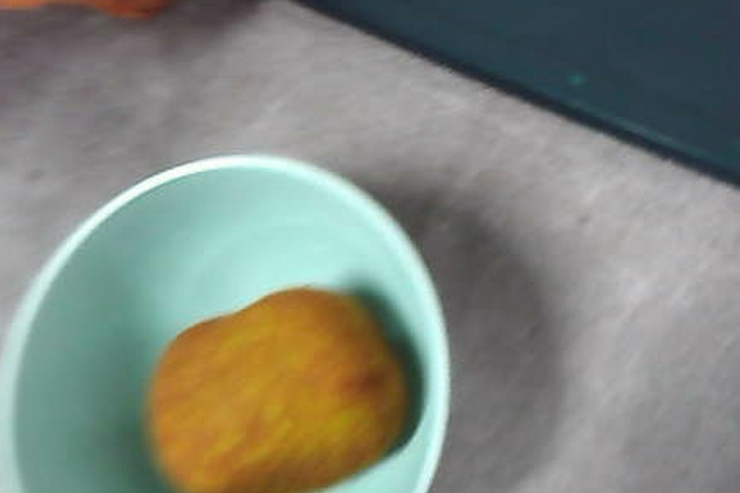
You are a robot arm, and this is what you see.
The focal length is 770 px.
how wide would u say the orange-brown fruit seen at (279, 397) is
7.2 cm
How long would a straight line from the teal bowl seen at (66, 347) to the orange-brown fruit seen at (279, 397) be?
6.7 cm
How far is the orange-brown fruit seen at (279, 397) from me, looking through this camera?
19.5 cm
